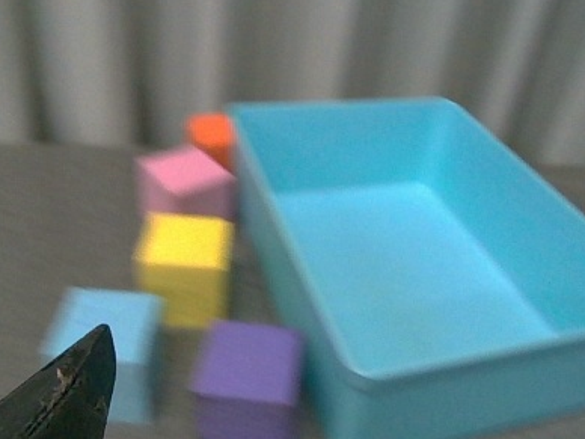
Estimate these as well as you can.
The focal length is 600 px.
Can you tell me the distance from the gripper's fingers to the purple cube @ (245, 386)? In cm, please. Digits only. 25.6
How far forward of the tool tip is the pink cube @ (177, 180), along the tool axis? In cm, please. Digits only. 37.5
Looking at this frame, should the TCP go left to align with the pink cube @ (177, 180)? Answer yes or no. yes
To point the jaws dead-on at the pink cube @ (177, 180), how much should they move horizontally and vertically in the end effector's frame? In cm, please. 11.4 to the left / 16.6 down
